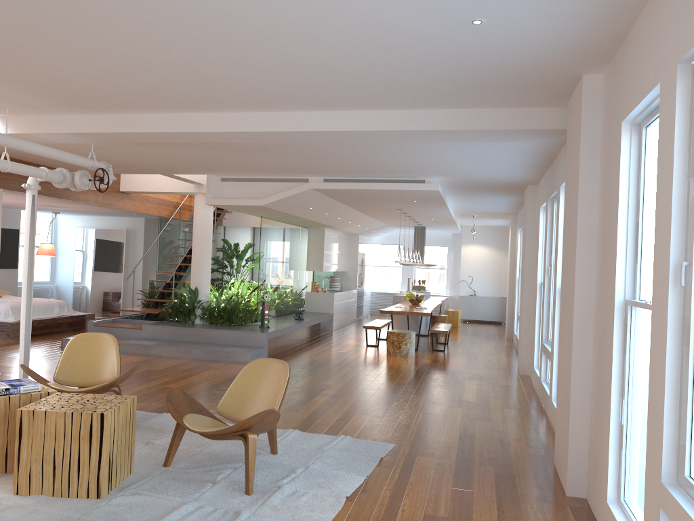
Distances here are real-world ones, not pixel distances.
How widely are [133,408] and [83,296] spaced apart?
438 inches

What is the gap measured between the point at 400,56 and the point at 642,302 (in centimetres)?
204

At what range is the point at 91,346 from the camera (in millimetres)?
5538

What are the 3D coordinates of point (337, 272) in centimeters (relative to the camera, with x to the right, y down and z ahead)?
(-24, 32, 1596)

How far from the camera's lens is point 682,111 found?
2.41 m

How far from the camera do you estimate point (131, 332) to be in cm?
967

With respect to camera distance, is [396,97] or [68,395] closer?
[68,395]

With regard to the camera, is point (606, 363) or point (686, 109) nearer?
point (686, 109)

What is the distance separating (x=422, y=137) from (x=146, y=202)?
742 cm

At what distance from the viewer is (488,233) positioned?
1714 centimetres

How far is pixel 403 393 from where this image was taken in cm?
697

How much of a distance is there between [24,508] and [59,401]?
67cm

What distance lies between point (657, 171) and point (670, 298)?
1.93 feet

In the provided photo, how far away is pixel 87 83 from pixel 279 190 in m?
4.23

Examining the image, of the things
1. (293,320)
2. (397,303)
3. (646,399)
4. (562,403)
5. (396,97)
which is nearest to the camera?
(646,399)

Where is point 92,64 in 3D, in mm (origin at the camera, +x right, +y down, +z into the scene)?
(-1790, -1375, 4228)

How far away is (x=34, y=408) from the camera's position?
366 centimetres

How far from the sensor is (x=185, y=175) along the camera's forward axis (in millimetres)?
9396

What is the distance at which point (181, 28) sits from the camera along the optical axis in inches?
137

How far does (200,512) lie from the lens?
3.45 metres

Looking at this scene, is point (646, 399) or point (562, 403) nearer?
point (646, 399)

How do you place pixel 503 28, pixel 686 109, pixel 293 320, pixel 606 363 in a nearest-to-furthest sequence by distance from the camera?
pixel 686 109 → pixel 503 28 → pixel 606 363 → pixel 293 320

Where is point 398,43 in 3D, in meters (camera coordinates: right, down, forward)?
(0.31, -1.29, 3.58)
